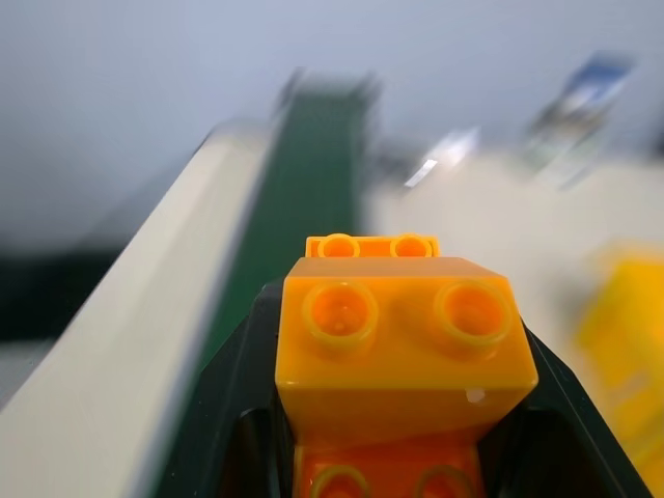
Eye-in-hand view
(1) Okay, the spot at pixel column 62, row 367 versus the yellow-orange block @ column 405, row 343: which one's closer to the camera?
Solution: the yellow-orange block @ column 405, row 343
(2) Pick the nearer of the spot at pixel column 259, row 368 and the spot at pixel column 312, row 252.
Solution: the spot at pixel column 259, row 368
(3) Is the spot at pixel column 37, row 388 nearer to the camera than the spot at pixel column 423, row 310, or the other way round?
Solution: the spot at pixel column 423, row 310
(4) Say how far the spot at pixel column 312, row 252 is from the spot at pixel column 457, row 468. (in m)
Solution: 0.056 m
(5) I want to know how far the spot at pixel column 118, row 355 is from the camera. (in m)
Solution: 0.289 m
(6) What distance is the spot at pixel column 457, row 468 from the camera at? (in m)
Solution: 0.066 m
